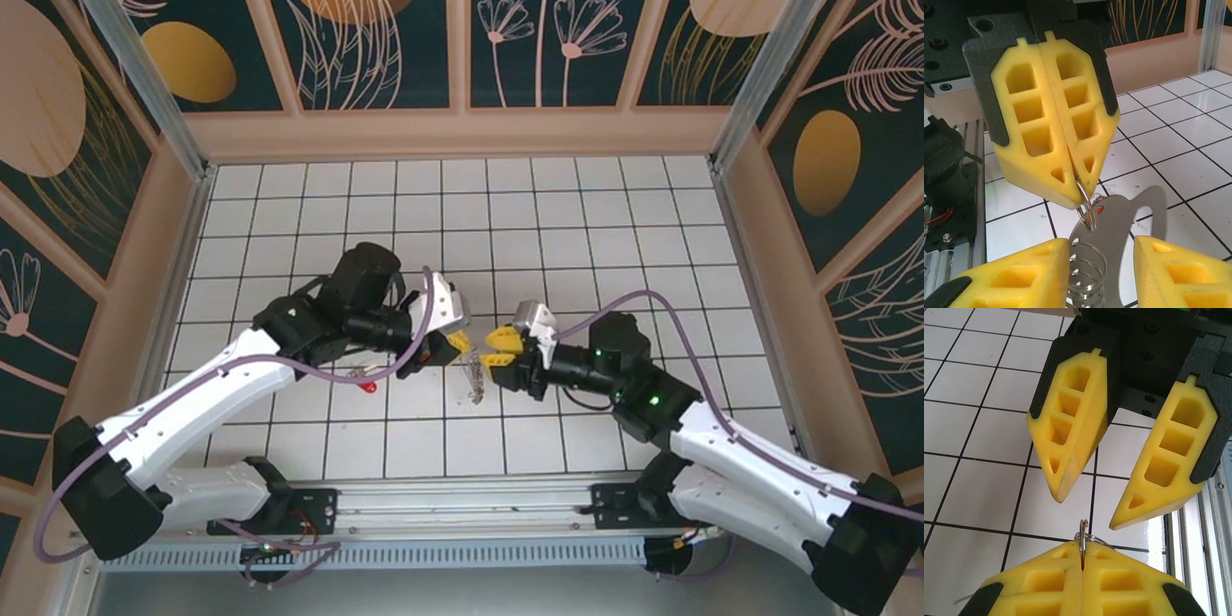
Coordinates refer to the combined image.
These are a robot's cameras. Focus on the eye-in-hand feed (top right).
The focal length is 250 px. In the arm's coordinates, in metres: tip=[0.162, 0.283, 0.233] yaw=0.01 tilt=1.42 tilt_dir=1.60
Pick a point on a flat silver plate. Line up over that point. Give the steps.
Flat silver plate: pixel (1129, 215)
Where the gripper would land: (1105, 284)
Gap right in the image ≈ 0.013 m
Gap up in the image ≈ 0.028 m
Image right, in the arm's axes = (cos(yaw), sin(yaw)) = (cos(0.01), sin(0.01)) = (1.000, 0.010)
Image up, in the arm's axes = (-sin(yaw), cos(yaw)) = (-0.010, 1.000)
Move = gap right · image right + gap up · image up = 0.013 · (1.000, 0.010) + 0.028 · (-0.010, 1.000) = (0.013, 0.028) m
Goal = tip + move = (0.162, 0.283) + (0.013, 0.028) = (0.175, 0.311) m
Length of the move = √(0.013² + 0.028²) = 0.031 m
Lined up to begin with (within 0.02 m)? 0.031 ≥ 0.02, so no
